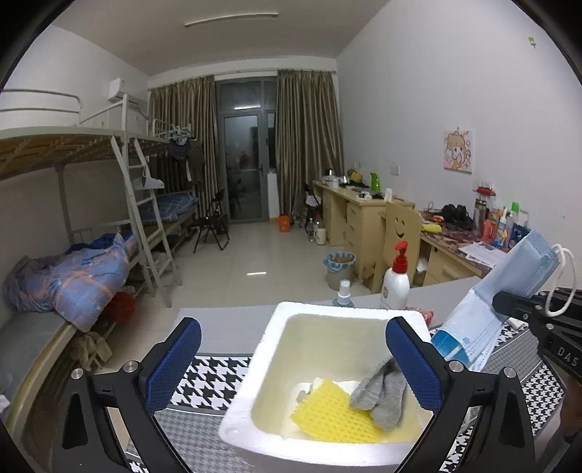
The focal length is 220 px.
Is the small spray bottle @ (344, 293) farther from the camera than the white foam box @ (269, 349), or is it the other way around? the small spray bottle
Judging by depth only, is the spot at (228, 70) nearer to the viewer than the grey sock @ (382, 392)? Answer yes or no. no
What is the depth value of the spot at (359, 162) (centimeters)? 289.4 cm
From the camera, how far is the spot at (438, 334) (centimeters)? 11.5 cm
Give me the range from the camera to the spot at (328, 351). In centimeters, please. 25.6 cm
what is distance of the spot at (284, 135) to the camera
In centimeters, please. 328.1 cm
